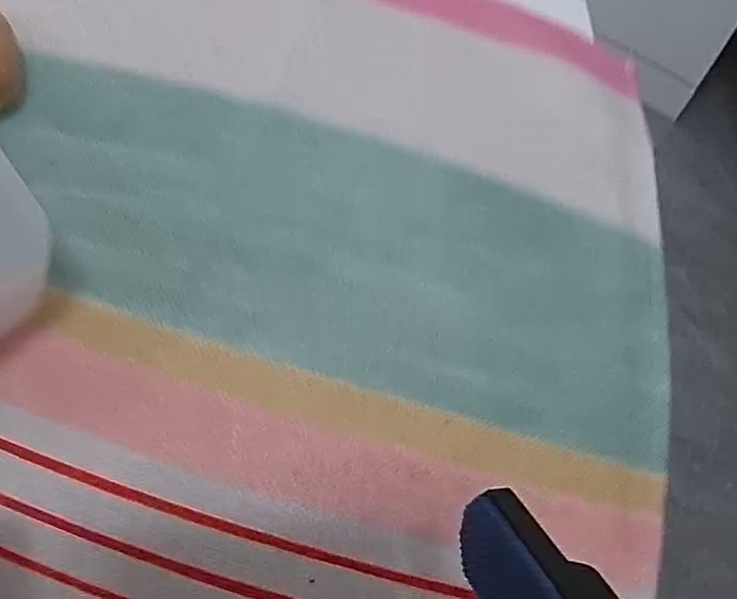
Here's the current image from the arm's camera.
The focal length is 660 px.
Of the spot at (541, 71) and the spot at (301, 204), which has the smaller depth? spot at (301, 204)
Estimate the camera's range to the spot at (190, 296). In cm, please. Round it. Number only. 17
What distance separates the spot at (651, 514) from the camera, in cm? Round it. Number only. 17
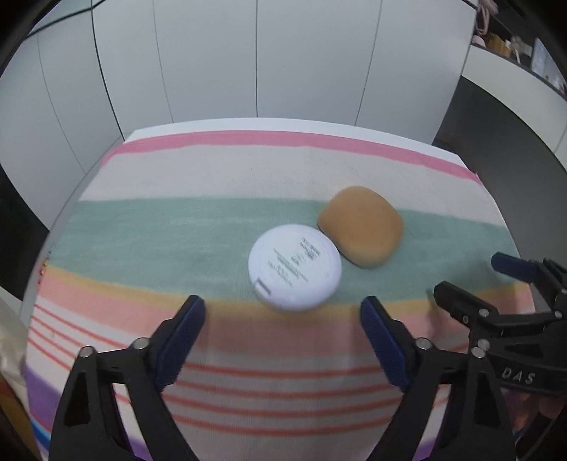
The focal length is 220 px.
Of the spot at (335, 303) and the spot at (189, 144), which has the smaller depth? spot at (335, 303)
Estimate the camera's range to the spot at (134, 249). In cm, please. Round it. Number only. 14
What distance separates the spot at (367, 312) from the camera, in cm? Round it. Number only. 10
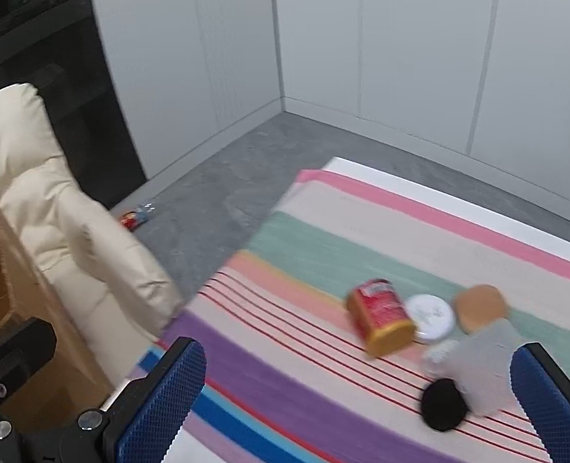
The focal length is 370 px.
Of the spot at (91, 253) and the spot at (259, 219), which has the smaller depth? spot at (91, 253)
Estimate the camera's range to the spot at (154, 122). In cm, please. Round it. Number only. 123
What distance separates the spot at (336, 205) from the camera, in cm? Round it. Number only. 52
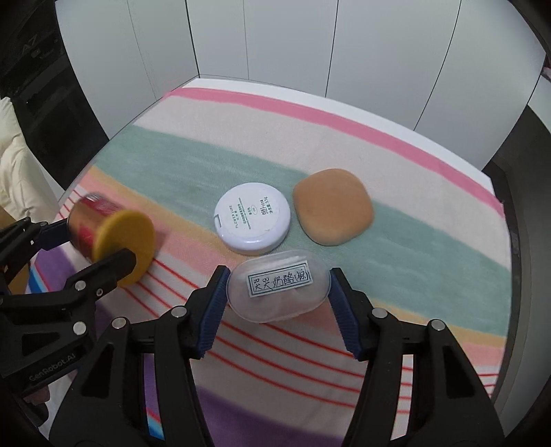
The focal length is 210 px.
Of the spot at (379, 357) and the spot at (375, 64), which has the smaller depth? spot at (379, 357)
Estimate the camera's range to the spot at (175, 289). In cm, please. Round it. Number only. 14
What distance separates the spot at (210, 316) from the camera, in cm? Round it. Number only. 8
